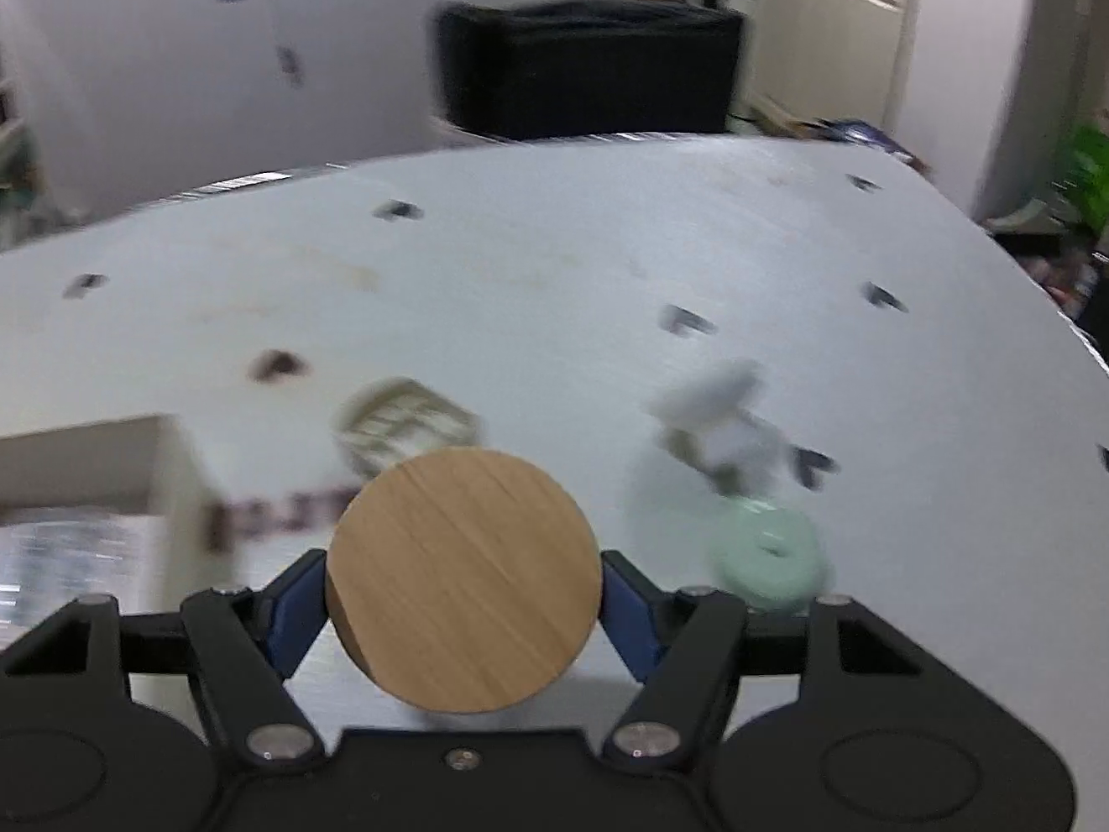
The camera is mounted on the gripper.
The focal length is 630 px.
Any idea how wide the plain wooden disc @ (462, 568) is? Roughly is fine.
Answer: 5 centimetres
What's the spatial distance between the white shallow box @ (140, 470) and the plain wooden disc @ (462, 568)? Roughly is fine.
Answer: 21 centimetres
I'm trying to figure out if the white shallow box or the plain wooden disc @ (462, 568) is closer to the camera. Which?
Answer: the plain wooden disc
